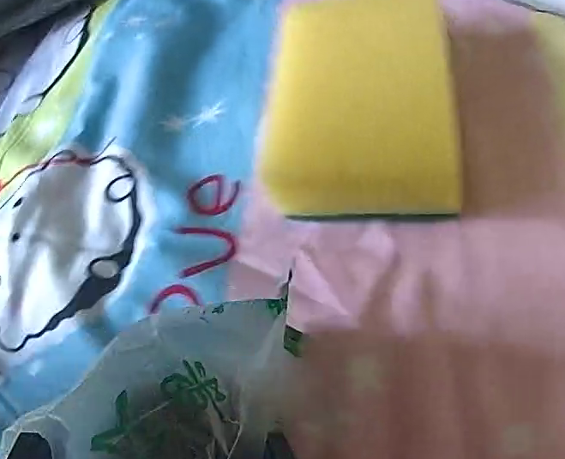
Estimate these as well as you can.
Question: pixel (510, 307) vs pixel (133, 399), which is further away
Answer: pixel (510, 307)

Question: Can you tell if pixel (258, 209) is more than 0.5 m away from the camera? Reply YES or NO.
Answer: NO

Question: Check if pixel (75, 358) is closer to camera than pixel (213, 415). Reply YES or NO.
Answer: NO

